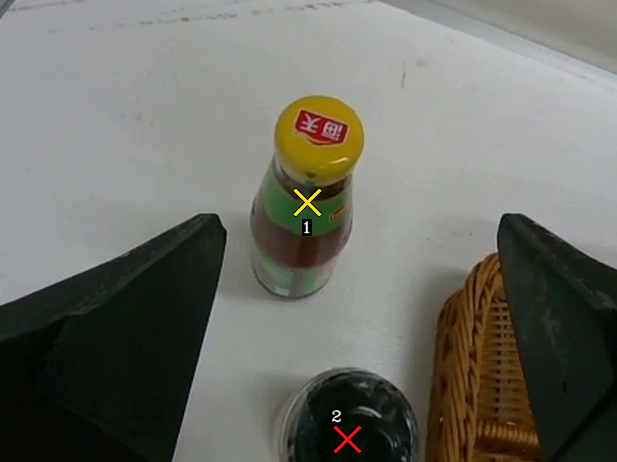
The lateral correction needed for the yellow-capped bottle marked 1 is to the left.
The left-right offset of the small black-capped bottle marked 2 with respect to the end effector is 0.8 cm left.
